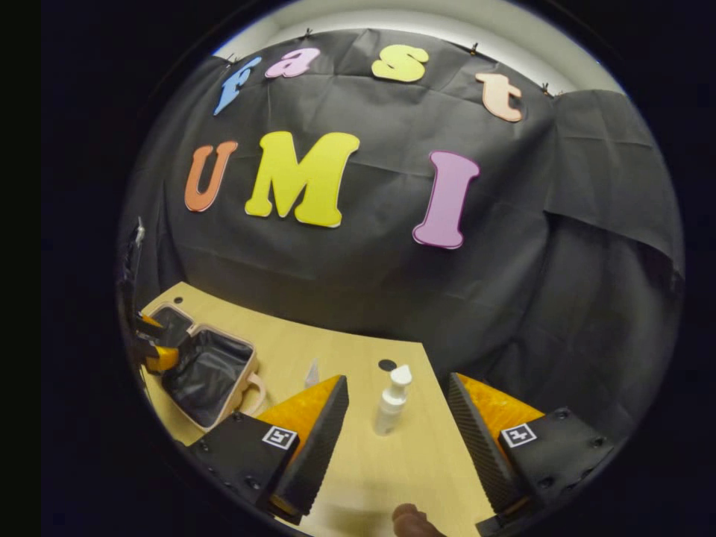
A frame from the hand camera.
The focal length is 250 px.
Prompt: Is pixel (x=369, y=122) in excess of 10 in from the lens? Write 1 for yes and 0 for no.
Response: 1

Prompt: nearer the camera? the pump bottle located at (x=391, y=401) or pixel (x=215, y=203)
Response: pump bottle located at (x=391, y=401)

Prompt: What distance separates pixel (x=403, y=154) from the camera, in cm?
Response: 63.5

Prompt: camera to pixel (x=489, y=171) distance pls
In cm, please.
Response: 62.8

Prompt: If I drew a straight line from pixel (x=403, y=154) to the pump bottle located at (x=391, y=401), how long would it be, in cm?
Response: 69.3

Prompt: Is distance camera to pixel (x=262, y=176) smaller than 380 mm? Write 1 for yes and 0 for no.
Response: 0

